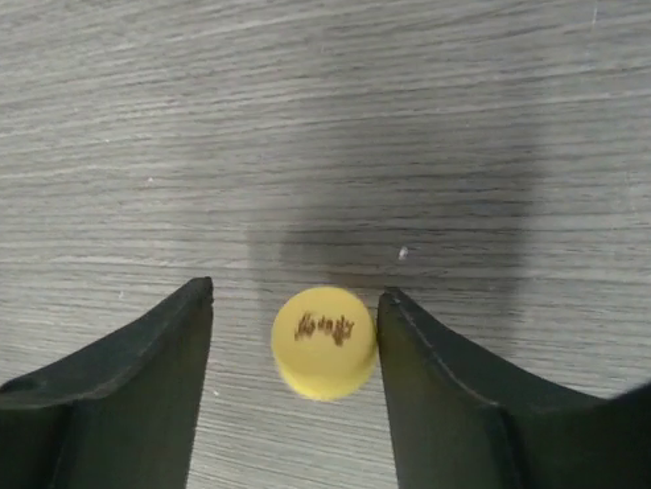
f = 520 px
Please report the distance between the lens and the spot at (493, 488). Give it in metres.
Approximately 0.06 m.
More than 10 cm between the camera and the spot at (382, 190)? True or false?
True.
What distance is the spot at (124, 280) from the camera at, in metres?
Approximately 0.20 m.
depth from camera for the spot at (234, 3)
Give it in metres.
Approximately 0.15 m.
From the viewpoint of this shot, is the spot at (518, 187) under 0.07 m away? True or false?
False.
